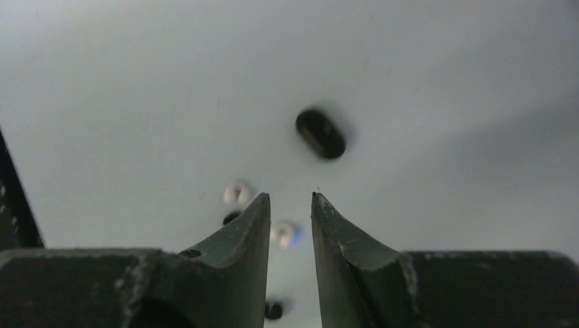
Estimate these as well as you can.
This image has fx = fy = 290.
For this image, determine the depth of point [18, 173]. 33.4 centimetres
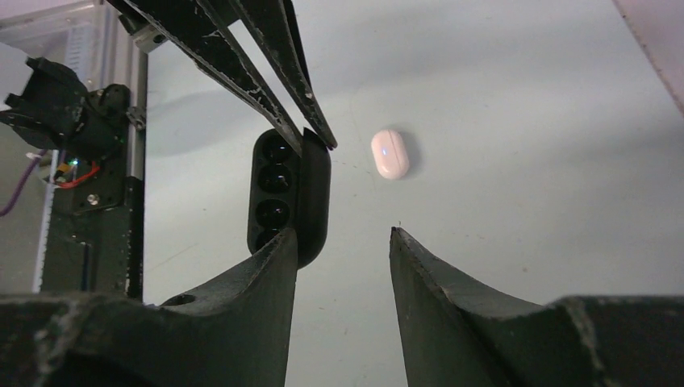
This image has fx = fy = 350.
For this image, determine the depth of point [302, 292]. 40.7 centimetres
